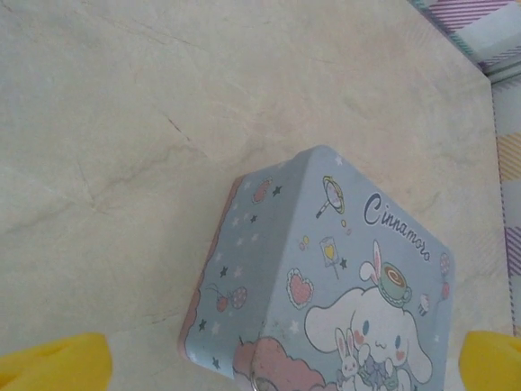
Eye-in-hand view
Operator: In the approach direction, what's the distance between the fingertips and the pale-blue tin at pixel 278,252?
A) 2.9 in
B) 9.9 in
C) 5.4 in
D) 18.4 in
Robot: A)
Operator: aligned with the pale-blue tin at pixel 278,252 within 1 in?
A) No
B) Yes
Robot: B)
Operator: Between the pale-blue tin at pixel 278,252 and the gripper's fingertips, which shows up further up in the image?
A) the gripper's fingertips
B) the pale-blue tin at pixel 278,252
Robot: B)
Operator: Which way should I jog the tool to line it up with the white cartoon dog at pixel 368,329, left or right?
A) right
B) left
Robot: A)
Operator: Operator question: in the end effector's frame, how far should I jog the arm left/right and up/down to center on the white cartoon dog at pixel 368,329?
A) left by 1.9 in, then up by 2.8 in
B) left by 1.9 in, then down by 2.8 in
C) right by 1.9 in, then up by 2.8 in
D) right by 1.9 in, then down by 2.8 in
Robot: D)
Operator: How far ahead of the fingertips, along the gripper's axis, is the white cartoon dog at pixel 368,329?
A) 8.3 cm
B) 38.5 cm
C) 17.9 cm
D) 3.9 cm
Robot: A)
